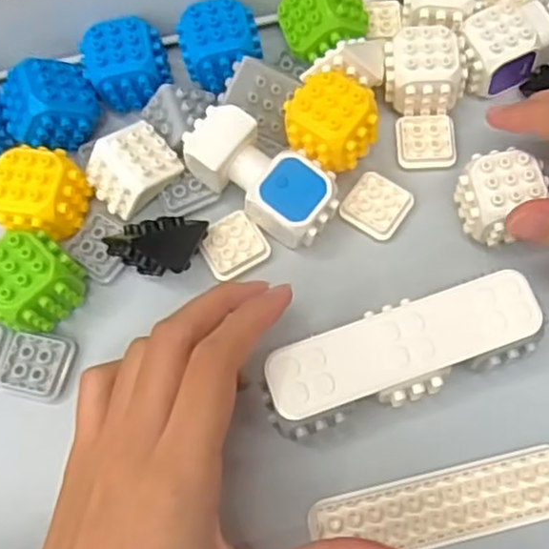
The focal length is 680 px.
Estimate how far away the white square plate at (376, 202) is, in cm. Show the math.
Opposite edges: (350, 189), (402, 224)
True span ≈ 2.9 cm
Span in pixels = √((402 - 350)² + (224 - 189)²) = 63 px
Depth = focal length · true span / span in pixels = 680 · 2.9 / 63 = 31.3 cm
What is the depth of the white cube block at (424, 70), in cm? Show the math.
Opposite edges: (423, 25), (423, 115)
True span ≈ 4.3 cm
Span in pixels = 115 - 25 = 90 px
Depth = focal length · true span / span in pixels = 680 · 4.3 / 90 = 32.5 cm
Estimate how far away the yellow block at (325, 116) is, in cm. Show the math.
Opposite edges: (333, 70), (333, 172)
True span ≈ 4.6 cm
Span in pixels = 172 - 70 = 102 px
Depth = focal length · true span / span in pixels = 680 · 4.6 / 102 = 30.7 cm
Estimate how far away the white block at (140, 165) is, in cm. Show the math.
Opposite edges: (97, 199), (164, 139)
True span ≈ 4.1 cm
Span in pixels = √((164 - 97)² + (199 - 139)²) = 90 px
Depth = focal length · true span / span in pixels = 680 · 4.1 / 90 = 31.0 cm
